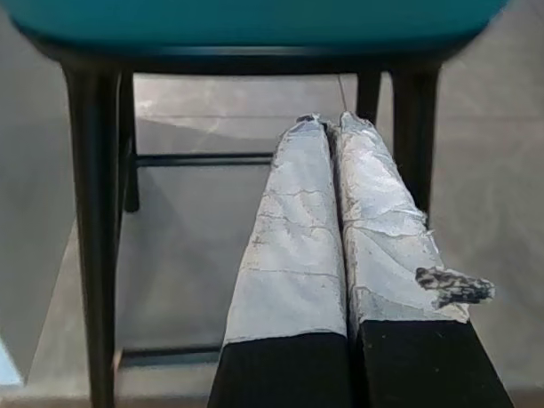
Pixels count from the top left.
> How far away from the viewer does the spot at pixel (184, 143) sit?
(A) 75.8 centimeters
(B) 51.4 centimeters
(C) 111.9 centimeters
C
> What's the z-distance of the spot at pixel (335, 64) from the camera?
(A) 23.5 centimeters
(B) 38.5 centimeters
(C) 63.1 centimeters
B
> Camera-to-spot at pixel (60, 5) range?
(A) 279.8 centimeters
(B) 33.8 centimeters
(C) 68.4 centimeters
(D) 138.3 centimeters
B
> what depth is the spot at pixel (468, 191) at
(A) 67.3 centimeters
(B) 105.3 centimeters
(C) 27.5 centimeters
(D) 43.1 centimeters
B
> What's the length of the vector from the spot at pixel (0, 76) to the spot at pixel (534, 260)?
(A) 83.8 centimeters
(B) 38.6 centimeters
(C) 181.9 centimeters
A
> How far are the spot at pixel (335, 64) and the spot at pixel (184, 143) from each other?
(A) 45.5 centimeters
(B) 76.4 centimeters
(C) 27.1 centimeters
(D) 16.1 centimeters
B
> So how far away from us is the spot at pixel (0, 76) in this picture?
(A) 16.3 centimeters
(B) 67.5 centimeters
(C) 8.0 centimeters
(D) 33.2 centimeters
B
